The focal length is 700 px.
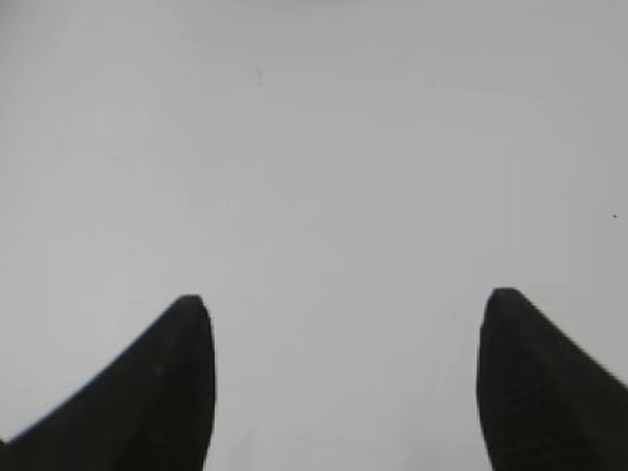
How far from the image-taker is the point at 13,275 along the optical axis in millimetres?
355

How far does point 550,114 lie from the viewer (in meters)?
0.42

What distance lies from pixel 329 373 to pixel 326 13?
23.6 centimetres

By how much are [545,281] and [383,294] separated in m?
0.09

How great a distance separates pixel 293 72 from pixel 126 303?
0.553 feet

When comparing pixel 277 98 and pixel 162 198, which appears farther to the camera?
pixel 277 98

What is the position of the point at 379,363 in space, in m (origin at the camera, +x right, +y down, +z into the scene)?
(0.031, 0.061, 0.339)

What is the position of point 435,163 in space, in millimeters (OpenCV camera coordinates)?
(69, -41, 395)

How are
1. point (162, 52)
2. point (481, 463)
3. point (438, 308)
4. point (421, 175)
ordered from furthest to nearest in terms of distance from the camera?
1. point (162, 52)
2. point (421, 175)
3. point (438, 308)
4. point (481, 463)

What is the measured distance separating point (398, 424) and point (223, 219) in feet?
0.45

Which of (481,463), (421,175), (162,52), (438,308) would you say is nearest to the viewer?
(481,463)

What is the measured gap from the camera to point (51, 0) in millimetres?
444

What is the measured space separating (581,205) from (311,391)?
182mm

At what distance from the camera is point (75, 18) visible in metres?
0.44

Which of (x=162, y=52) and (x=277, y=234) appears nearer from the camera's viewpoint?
(x=277, y=234)

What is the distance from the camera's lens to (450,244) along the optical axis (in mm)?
371

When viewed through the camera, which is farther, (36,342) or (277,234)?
(277,234)

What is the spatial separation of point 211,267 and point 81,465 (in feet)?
0.94

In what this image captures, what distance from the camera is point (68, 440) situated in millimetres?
80

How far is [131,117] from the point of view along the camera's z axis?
40.3 cm

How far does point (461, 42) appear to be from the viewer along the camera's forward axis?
441 mm

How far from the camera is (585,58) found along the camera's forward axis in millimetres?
438

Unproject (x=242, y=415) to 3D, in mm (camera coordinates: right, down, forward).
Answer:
(-32, 81, 326)
